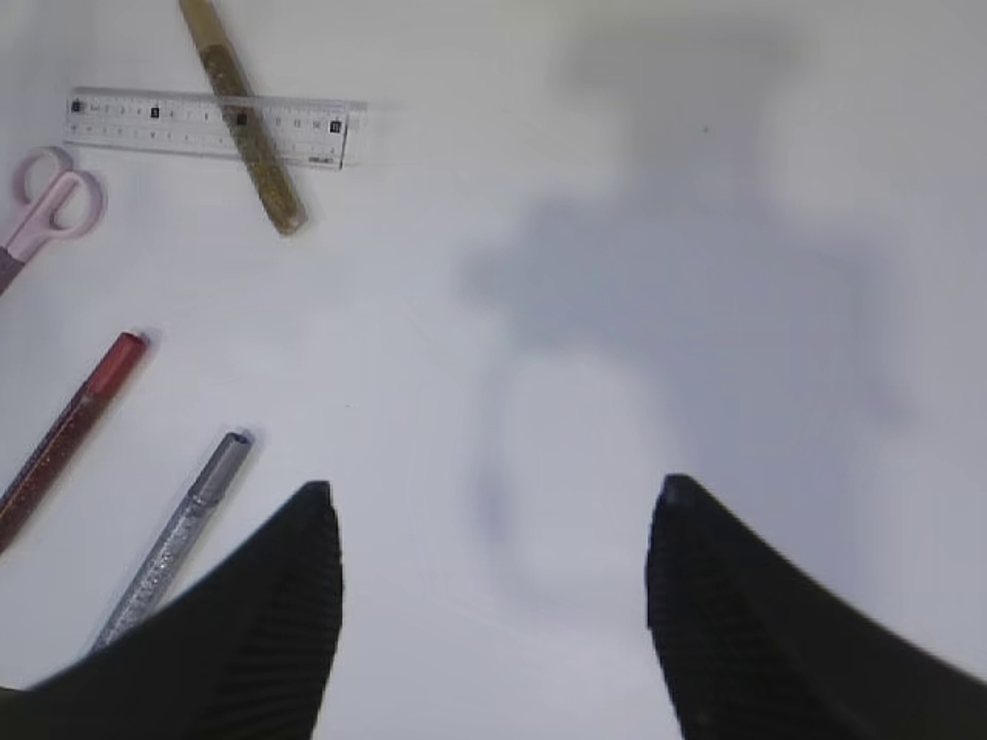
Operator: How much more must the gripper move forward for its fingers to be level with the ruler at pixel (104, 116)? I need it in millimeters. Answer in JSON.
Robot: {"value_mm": 298}
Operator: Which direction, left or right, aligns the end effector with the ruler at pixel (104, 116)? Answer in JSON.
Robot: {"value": "left"}
